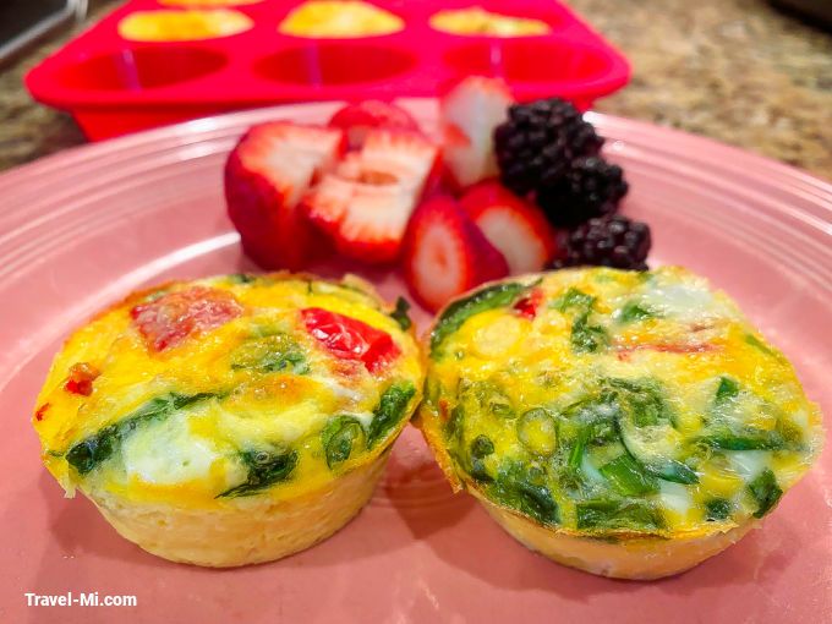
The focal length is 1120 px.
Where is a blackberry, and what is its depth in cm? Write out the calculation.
Location: (541, 143)
Endpoints: (499, 169), (583, 119)
Span in the image = sqrt((583 - 499)^2 + (169 - 119)^2) = 98 px
Physical span ≈ 2.4 cm
Depth = focal length * physical span / span in the image = 1120 * 2.4 / 98 = 27.4 cm
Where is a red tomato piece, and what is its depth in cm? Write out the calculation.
Location: (184, 315)
Endpoints: (136, 327), (236, 301)
Span in the image = sqrt((236 - 136)^2 + (327 - 301)^2) = 103 px
Physical span ≈ 2.1 cm
Depth = focal length * physical span / span in the image = 1120 * 2.1 / 103 = 22.8 cm
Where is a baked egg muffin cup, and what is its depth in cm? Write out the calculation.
Location: (605, 388)
Endpoints: (428, 373), (810, 461)
Span in the image = sqrt((810 - 428)^2 + (461 - 373)^2) = 392 px
Physical span ≈ 7.6 cm
Depth = focal length * physical span / span in the image = 1120 * 7.6 / 392 = 21.7 cm
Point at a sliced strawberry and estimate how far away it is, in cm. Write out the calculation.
Location: (278, 189)
Endpoints: (263, 267), (290, 124)
Span in the image = sqrt((290 - 263)^2 + (267 - 124)^2) = 146 px
Physical span ≈ 3.7 cm
Depth = focal length * physical span / span in the image = 1120 * 3.7 / 146 = 28.4 cm
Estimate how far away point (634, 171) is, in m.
0.313
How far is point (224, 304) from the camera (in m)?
0.235
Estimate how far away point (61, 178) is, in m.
0.299
